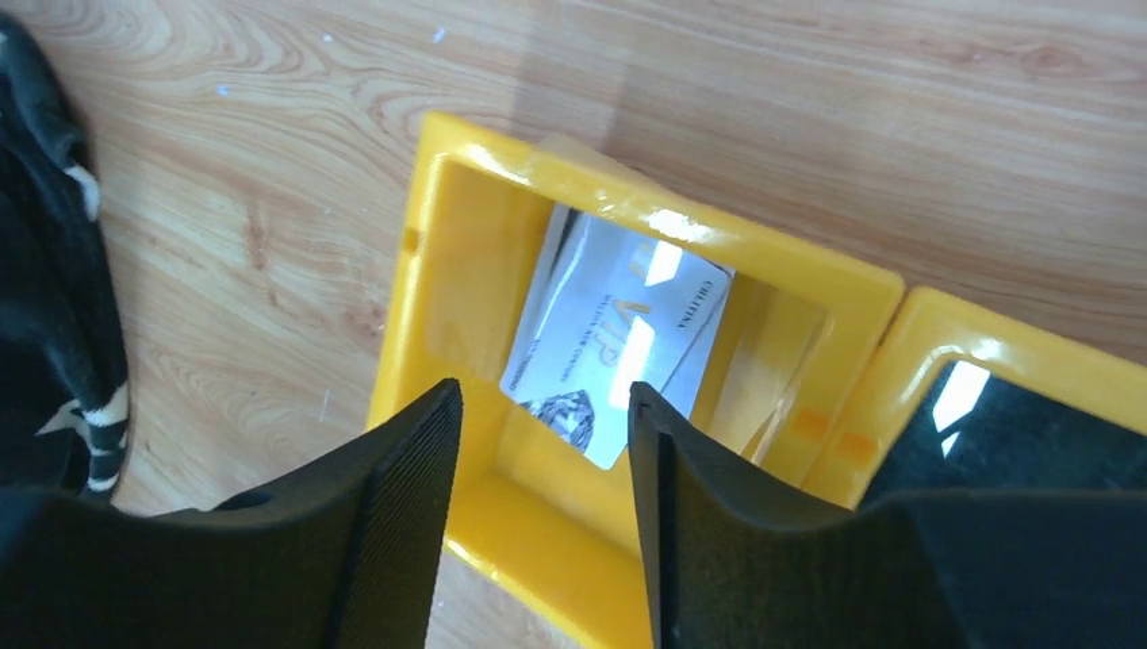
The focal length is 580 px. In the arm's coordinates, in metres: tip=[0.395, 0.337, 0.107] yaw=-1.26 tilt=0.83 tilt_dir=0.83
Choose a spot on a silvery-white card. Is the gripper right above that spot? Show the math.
Silvery-white card: at (616, 340)
Going straight down, the gripper lands at: (632, 352)
Gap right in the picture: about -0.006 m
Gap up in the picture: about 0.004 m
Picture right, in the arm's axes = (cos(yaw), sin(yaw)) = (cos(-1.26), sin(-1.26)) = (0.306, -0.952)
Picture up, in the arm's axes = (-sin(yaw), cos(yaw)) = (0.952, 0.306)
Move = gap right * picture right + gap up * picture up = -0.006 * (0.306, -0.952) + 0.004 * (0.952, 0.306) = (0.002, 0.007) m
New position = tip + move = (0.395, 0.337) + (0.002, 0.007) = (0.397, 0.344) m
Length of the move = sqrt(0.002^2 + 0.007^2) = 0.007 m
Lined up (within 0.02 m)? 0.007 < 0.02, so yes
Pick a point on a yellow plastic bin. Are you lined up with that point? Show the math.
Yellow plastic bin: at (453, 257)
Going straight down, the gripper lands at: (632, 352)
Gap right in the picture: about -0.038 m
Gap up in the picture: about 0.034 m
Picture right, in the arm's axes = (cos(yaw), sin(yaw)) = (cos(-1.26), sin(-1.26)) = (0.306, -0.952)
Picture up, in the arm's axes = (-sin(yaw), cos(yaw)) = (0.952, 0.306)
Move = gap right * picture right + gap up * picture up = -0.038 * (0.306, -0.952) + 0.034 * (0.952, 0.306) = (0.021, 0.047) m
New position = tip + move = (0.395, 0.337) + (0.021, 0.047) = (0.416, 0.384) m
Length of the move = sqrt(0.021^2 + 0.047^2) = 0.051 m
Lined up (within 0.02 m)? 0.051 >= 0.02, so no
